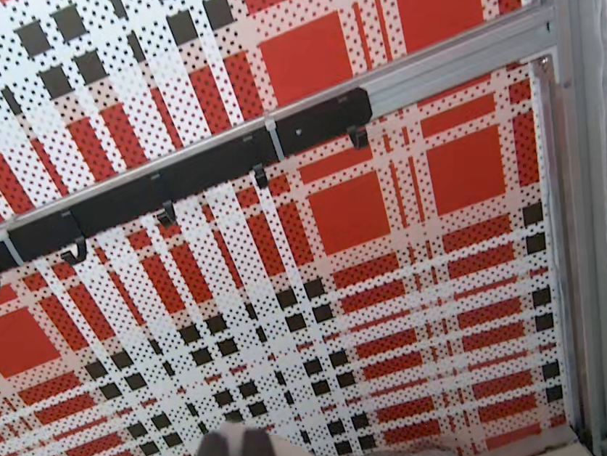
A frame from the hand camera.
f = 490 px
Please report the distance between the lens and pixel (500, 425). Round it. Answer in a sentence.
From where the picture was taken, pixel (500, 425) is about 25 inches away.
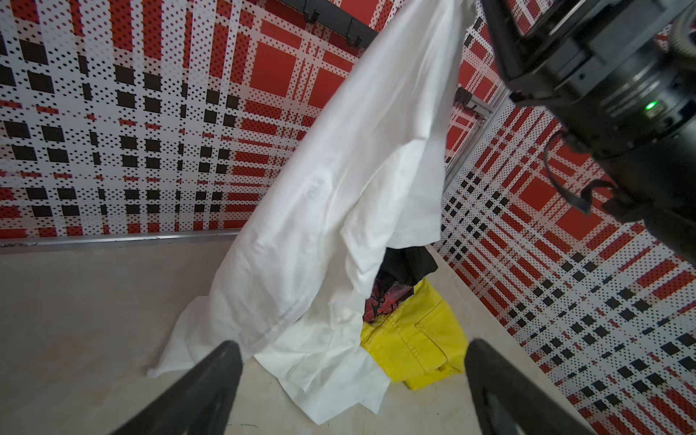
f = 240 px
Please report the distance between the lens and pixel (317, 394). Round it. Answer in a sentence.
From where the picture was taken, pixel (317, 394) is about 15 inches away.
